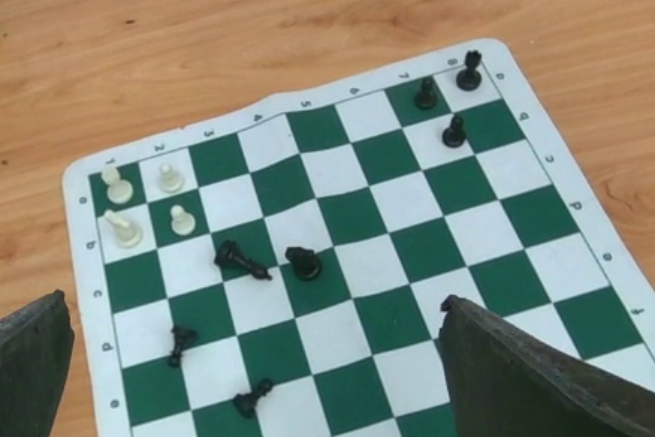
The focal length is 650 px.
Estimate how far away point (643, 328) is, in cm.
36.5
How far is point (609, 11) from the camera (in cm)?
47.3
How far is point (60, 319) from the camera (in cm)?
14.1
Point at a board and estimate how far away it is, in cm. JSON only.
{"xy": [364, 386], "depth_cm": 37.1}
